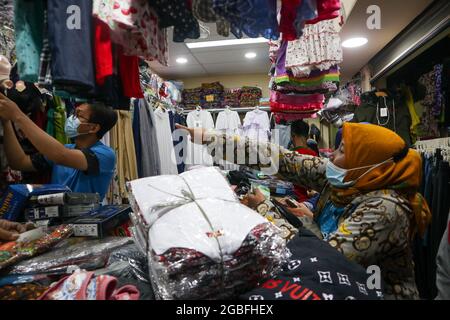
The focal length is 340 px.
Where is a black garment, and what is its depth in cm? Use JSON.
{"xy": [316, 275], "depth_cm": 70.2}
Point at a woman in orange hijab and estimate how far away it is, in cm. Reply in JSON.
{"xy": [356, 197], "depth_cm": 109.7}
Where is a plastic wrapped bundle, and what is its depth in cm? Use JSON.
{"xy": [202, 236], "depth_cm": 67.9}
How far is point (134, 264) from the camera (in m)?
0.796
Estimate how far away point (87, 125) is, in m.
1.462
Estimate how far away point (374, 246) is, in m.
0.938
